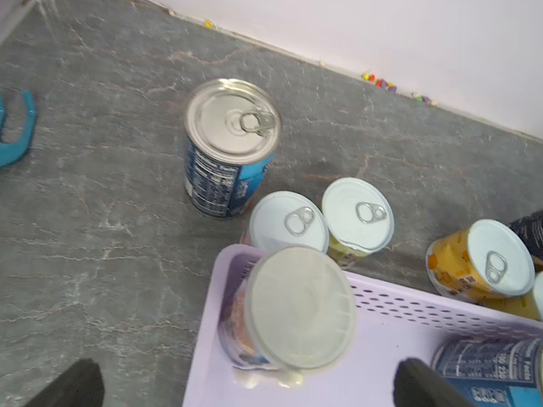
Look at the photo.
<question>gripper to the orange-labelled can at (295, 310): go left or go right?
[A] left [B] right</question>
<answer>[B]</answer>
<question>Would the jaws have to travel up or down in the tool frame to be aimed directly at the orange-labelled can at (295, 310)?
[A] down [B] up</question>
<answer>[A]</answer>
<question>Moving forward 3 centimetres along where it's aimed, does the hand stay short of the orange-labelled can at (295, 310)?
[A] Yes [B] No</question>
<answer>[A]</answer>
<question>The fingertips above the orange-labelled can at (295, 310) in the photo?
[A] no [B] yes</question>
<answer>[A]</answer>
